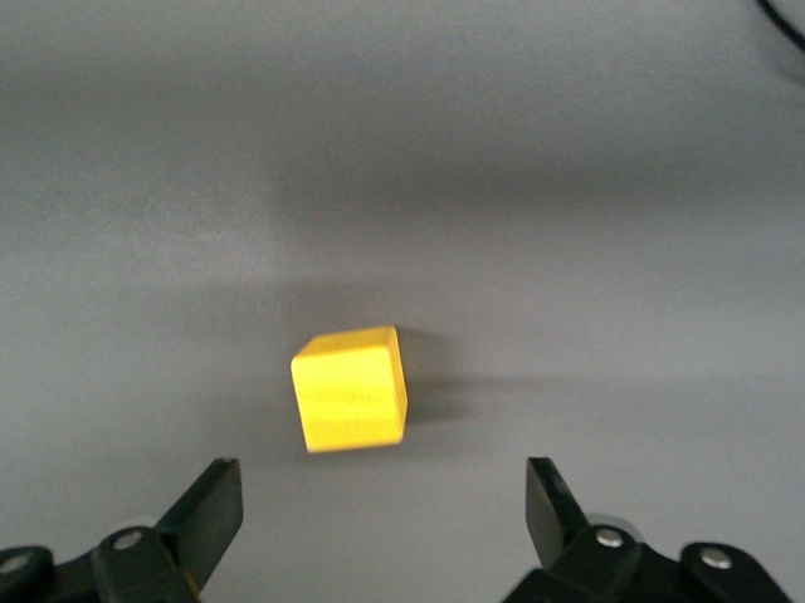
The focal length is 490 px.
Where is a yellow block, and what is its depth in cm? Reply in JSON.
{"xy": [347, 373], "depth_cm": 23.6}
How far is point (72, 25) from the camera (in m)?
0.266
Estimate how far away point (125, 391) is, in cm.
29.9
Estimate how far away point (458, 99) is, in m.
0.264
